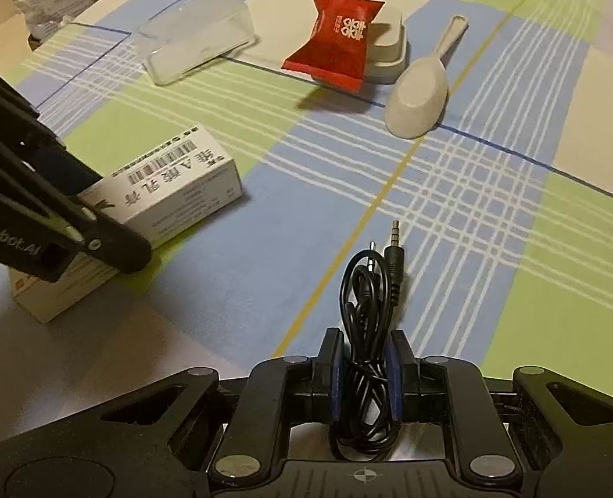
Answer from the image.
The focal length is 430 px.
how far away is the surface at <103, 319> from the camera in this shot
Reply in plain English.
Along the camera's viewing axis, the surface at <103, 319> is 0.19 metres out.
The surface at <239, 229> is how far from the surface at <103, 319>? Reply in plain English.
The real-world distance between the surface at <103, 319> and the surface at <239, 229> is approximately 0.08 metres.
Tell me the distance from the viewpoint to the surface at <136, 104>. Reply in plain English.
From the viewpoint of this photo, the surface at <136, 104> is 0.28 metres away.
